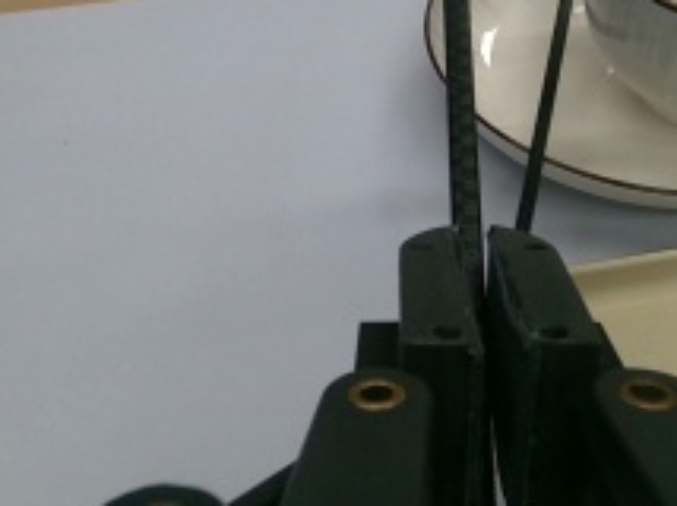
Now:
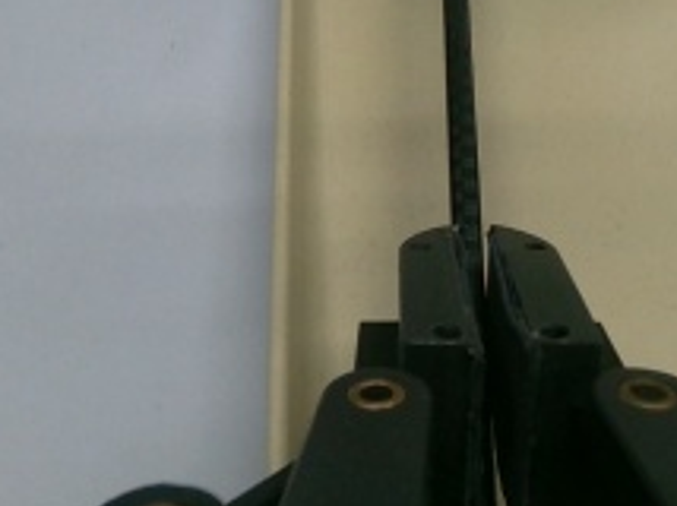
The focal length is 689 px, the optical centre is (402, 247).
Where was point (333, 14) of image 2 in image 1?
hidden
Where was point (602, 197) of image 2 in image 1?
out of view
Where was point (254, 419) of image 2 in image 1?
out of view
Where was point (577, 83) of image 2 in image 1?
out of view
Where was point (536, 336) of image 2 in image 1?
on the gripper
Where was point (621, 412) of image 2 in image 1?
on the gripper
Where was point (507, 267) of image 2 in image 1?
on the gripper
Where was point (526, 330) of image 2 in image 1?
on the gripper
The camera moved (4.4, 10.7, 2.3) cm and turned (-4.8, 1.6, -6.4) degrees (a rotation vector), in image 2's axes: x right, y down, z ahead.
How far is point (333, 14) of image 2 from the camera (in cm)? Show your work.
Match in image 1: hidden, so can't triangulate
Estimated depth ≈ 16.9 cm
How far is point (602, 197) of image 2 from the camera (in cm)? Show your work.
Match in image 1: out of view, so can't triangulate
Estimated depth ≈ 14.3 cm
